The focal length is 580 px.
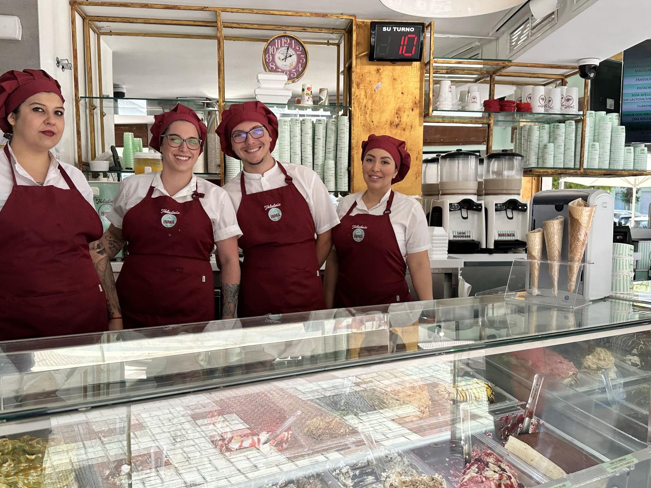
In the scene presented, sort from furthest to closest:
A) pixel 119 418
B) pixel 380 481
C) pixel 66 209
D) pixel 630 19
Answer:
1. pixel 630 19
2. pixel 66 209
3. pixel 380 481
4. pixel 119 418

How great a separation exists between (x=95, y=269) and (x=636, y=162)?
4842 millimetres

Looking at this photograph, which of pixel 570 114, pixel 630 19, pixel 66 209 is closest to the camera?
pixel 66 209

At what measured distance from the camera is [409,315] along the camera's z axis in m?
1.50

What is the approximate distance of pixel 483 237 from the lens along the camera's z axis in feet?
13.8

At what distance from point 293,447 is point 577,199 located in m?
1.10

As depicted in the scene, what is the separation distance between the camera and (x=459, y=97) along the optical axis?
4925mm

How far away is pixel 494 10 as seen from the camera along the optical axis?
6.86 ft

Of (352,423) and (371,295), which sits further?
(371,295)

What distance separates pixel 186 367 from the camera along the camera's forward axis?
1023mm

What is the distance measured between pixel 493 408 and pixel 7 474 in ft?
3.80

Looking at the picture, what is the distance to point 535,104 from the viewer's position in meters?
4.96

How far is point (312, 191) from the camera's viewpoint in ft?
9.14

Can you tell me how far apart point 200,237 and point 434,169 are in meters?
2.87

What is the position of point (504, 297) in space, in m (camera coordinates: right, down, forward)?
(0.54, 0.16, 1.71)

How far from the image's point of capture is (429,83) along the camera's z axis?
14.9 ft

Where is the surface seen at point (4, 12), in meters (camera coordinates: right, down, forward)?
(-1.99, -1.44, 3.69)

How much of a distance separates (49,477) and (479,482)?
933mm

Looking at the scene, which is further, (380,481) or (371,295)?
(371,295)

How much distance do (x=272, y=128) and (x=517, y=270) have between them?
1384 mm

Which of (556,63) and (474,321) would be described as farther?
(556,63)

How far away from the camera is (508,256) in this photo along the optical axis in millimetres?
4160

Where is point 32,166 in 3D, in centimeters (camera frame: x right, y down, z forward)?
(-102, -27, 206)
